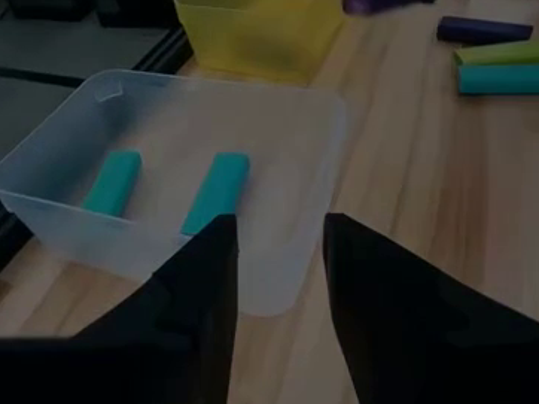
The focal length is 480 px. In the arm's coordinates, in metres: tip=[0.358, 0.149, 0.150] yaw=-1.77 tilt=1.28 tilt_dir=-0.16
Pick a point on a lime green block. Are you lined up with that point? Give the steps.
Lime green block: at (530, 51)
Spot straight below the gripper: below the image
Offset right in the image ≈ 0.210 m
Offset up in the image ≈ 0.280 m
Image right, in the arm's axes = (cos(yaw), sin(yaw)) = (cos(-1.77), sin(-1.77)) = (-0.198, -0.980)
Image up, in the arm's axes = (-sin(yaw), cos(yaw)) = (0.980, -0.198)
Move = offset right × image right + offset up × image up = 0.210 × (-0.198, -0.980) + 0.280 × (0.980, -0.198) = (0.233, -0.261) m
Target = tip + move = (0.358, 0.149) + (0.233, -0.261) = (0.591, -0.112) m
Length of the move = √(0.233² + (-0.261)²) = 0.350 m
Lined up (within 0.02 m)? 0.350 ≥ 0.02, so no
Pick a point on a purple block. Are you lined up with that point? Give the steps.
Purple block: at (468, 32)
Spot straight below the gripper: below the image
Offset right in the image ≈ 0.179 m
Offset up in the image ≈ 0.331 m
Image right, in the arm's axes = (cos(yaw), sin(yaw)) = (cos(-1.77), sin(-1.77)) = (-0.198, -0.980)
Image up, in the arm's axes = (-sin(yaw), cos(yaw)) = (0.980, -0.198)
Move = offset right × image right + offset up × image up = 0.179 × (-0.198, -0.980) + 0.331 × (0.980, -0.198) = (0.289, -0.241) m
Target = tip + move = (0.358, 0.149) + (0.289, -0.241) = (0.647, -0.092) m
Length of the move = √(0.289² + (-0.241)²) = 0.376 m
Lined up (within 0.02 m)? 0.376 ≥ 0.02, so no
